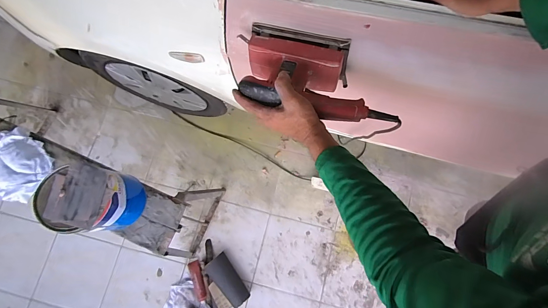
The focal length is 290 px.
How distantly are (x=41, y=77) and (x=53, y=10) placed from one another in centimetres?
114.3

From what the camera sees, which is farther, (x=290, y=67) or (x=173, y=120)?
(x=173, y=120)

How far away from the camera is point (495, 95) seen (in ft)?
1.68

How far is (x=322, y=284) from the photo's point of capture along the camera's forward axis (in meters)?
1.31

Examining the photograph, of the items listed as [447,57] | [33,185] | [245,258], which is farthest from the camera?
[245,258]

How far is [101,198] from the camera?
0.69 meters

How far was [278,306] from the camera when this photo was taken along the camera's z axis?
4.220 feet

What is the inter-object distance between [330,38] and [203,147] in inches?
40.12

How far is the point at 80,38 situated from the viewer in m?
0.77

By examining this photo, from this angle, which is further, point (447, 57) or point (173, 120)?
point (173, 120)

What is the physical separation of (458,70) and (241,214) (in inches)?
42.89

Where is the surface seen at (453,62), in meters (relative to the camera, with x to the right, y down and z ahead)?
(0.309, -0.158, 0.486)

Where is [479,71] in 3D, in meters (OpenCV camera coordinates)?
(0.354, -0.142, 0.486)

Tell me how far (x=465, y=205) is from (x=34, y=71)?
91.11 inches

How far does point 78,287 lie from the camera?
1.36 metres

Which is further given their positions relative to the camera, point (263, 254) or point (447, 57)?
point (263, 254)

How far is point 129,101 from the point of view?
1.49 m

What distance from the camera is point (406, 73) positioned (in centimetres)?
53.8

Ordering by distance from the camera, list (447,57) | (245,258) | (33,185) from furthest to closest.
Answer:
(245,258) → (33,185) → (447,57)

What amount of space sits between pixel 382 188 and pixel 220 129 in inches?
44.38

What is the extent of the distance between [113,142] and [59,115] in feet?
1.10

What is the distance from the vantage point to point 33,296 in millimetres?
1340

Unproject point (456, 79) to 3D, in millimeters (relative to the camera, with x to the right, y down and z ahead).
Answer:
(332, -135, 513)
